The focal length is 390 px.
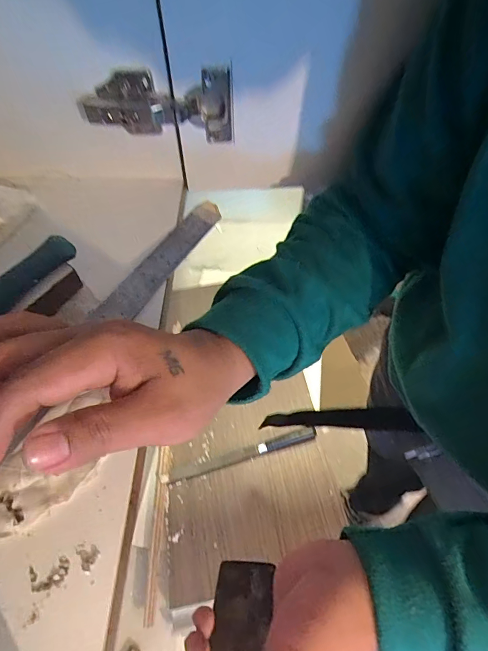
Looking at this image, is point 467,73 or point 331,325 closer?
point 467,73

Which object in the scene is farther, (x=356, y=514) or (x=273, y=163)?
(x=356, y=514)

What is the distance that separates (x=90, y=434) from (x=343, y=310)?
0.203 meters

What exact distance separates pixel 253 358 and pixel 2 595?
0.187 meters

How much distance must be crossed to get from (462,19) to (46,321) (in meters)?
0.272

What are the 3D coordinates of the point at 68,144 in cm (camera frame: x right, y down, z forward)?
(-16.0, -16.5, 35.3)

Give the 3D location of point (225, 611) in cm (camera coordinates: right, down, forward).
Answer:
(-1.2, 18.9, 25.7)

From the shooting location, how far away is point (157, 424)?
0.606 feet

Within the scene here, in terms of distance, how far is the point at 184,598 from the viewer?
677mm

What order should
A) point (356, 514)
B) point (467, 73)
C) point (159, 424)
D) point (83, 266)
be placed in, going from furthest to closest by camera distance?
point (356, 514), point (83, 266), point (467, 73), point (159, 424)

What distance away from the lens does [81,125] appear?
33.2 centimetres

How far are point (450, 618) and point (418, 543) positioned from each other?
42mm

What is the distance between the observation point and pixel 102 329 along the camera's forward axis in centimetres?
19.3

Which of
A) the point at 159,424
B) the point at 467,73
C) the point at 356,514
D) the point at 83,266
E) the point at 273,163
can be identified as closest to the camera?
the point at 159,424

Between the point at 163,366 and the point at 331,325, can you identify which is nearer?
the point at 163,366

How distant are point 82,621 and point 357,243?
0.293 metres

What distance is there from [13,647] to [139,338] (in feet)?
0.544

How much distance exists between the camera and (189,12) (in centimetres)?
21.4

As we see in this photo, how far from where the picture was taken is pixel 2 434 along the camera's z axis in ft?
0.560

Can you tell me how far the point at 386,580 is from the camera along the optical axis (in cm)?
22.6

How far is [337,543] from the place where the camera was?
10.32 inches

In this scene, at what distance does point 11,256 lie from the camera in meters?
0.338

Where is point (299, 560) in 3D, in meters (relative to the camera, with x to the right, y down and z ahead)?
(0.036, 0.154, 0.255)
